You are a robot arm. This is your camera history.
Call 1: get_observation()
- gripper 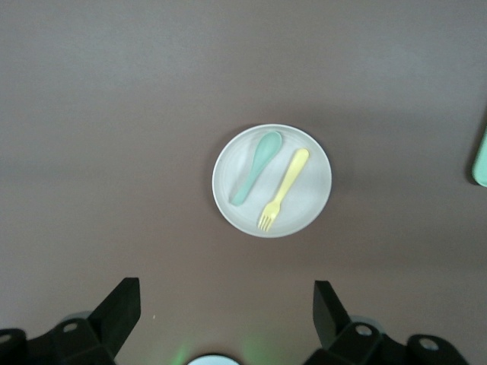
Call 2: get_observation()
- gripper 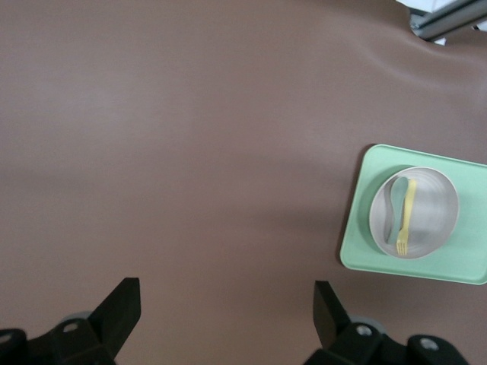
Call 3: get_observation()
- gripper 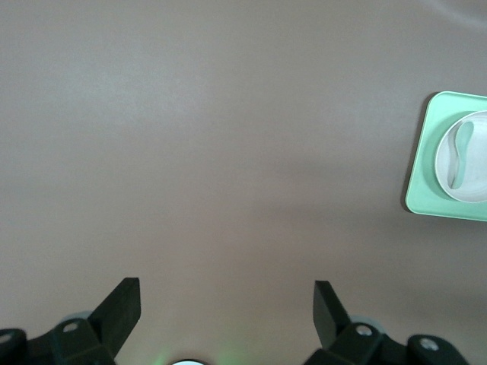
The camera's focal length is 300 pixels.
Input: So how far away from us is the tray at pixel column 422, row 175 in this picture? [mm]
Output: 644 mm
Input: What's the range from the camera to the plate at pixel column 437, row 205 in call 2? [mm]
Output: 613 mm
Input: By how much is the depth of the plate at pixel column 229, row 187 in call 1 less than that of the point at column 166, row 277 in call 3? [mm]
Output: 151 mm
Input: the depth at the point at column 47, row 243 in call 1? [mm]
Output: 541 mm
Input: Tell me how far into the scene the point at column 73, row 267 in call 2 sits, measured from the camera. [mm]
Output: 556 mm
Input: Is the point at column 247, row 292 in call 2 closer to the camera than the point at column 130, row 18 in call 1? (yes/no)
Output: no
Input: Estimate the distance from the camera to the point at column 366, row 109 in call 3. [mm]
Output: 616 mm
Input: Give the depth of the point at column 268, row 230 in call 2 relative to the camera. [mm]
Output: 592 mm
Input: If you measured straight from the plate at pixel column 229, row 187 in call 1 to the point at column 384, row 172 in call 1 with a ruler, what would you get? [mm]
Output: 275 mm
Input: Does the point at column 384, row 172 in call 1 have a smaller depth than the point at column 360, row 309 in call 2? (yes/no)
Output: yes
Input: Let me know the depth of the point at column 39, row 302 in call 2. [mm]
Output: 559 mm
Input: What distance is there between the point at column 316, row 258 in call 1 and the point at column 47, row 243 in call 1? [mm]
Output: 507 mm
